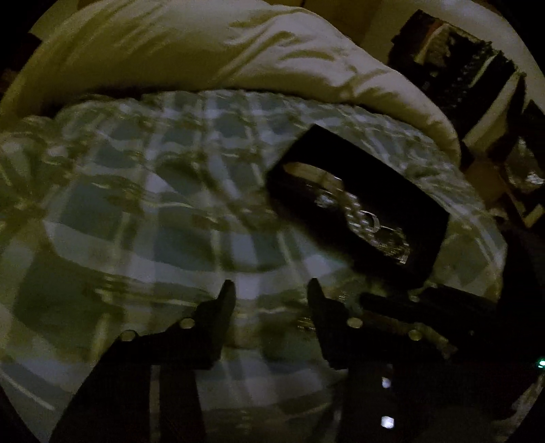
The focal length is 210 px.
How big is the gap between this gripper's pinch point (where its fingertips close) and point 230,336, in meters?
0.06

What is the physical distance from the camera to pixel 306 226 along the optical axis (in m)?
0.22

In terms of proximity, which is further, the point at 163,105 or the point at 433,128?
the point at 433,128

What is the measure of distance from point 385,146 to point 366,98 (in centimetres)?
22.0

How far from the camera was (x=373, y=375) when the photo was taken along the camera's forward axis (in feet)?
0.18

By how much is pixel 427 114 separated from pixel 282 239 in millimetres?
587

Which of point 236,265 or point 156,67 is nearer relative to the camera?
point 236,265

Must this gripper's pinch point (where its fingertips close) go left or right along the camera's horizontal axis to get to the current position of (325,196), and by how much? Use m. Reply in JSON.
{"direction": "right", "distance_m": 0.050}

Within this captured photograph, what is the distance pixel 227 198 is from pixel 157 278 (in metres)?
0.10

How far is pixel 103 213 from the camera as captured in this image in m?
0.12

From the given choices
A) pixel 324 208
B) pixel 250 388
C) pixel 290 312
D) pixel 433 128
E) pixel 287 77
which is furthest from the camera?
pixel 433 128

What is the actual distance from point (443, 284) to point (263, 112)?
37.7 cm

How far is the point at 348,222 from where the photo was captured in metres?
0.20

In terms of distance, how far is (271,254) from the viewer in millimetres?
188

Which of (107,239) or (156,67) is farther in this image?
(156,67)

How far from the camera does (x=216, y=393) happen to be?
10.0 cm

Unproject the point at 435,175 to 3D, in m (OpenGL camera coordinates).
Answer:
(0.327, 0.109, -0.317)

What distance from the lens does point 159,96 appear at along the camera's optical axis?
0.31 m

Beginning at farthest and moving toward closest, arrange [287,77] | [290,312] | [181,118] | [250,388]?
[287,77] → [181,118] → [290,312] → [250,388]

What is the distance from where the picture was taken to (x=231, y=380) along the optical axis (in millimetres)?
116

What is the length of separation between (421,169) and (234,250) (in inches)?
13.52

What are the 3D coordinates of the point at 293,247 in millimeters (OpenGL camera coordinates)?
(20, -17, -202)

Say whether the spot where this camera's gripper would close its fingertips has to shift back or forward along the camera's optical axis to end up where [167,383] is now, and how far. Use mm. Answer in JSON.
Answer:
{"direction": "back", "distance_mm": 78}

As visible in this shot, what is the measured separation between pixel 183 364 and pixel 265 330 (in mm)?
98

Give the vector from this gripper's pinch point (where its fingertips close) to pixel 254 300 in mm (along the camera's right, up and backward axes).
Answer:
(-14, -23, -33)

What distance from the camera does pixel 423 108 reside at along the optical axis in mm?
403

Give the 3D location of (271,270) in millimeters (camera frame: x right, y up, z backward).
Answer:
(-1, -36, -180)
